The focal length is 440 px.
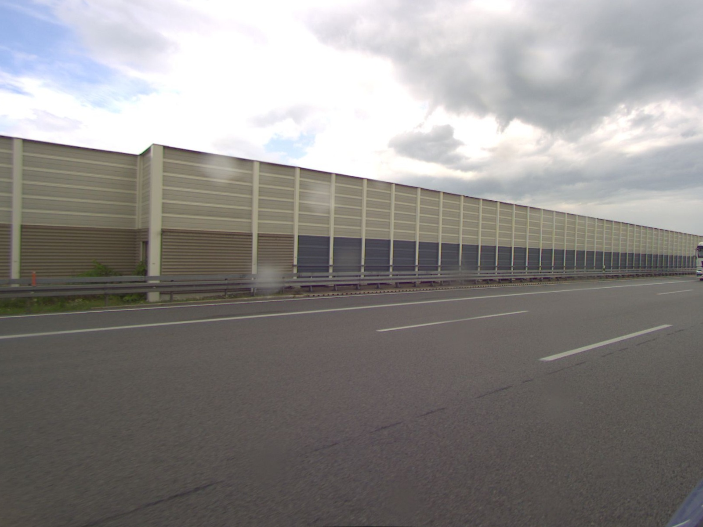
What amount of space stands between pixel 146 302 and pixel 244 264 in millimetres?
4562

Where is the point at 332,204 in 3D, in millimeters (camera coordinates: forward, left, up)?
(21263, 911, 2748)

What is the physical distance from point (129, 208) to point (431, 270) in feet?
49.0

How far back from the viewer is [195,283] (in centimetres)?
1595

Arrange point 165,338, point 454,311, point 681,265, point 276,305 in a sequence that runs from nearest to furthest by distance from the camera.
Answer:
point 165,338 < point 454,311 < point 276,305 < point 681,265

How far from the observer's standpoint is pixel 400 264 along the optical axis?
23999 mm

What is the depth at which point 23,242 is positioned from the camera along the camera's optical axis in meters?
16.4

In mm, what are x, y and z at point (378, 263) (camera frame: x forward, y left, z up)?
(22934, -1441, -13)

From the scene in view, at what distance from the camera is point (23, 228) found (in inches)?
644

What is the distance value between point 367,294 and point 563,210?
24318mm

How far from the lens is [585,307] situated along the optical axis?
13.7 meters

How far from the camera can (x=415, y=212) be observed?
81.5 ft

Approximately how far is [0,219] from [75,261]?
105 inches

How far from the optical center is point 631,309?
1307 centimetres

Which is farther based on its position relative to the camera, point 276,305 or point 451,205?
point 451,205

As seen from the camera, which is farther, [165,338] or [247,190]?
[247,190]

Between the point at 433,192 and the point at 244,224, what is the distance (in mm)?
11969

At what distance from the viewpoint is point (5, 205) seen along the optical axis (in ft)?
53.0

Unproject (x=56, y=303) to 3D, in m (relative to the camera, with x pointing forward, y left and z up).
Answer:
(14.64, 9.58, -1.26)

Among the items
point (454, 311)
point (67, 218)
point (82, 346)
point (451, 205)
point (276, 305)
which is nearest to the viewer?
point (82, 346)

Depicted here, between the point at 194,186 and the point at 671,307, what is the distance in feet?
57.1

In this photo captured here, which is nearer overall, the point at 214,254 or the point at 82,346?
the point at 82,346

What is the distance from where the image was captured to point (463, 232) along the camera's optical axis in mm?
27488
